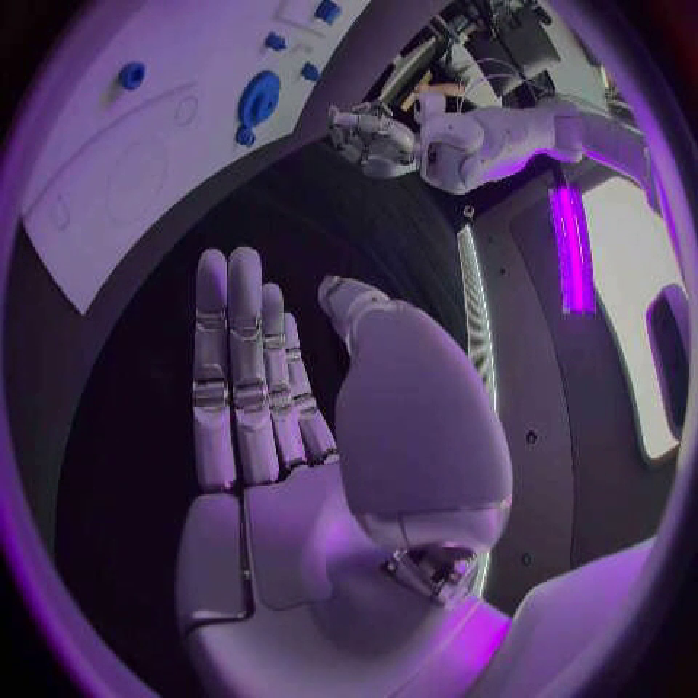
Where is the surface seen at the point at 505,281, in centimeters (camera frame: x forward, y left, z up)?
(139.7, -149.0, 49.6)

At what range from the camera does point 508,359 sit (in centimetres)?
113.5

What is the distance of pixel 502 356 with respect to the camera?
3.887ft

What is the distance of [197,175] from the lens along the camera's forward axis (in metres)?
0.156

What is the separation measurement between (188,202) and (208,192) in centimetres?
4.4

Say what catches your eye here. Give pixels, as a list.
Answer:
- board [117,162]

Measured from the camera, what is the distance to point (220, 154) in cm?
17.0

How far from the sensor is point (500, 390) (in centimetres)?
109.8

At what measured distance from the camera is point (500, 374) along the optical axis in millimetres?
1143

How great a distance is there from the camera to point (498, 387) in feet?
3.691

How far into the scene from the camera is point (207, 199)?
216mm

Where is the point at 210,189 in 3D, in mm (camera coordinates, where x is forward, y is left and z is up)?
(208, 194, 185)
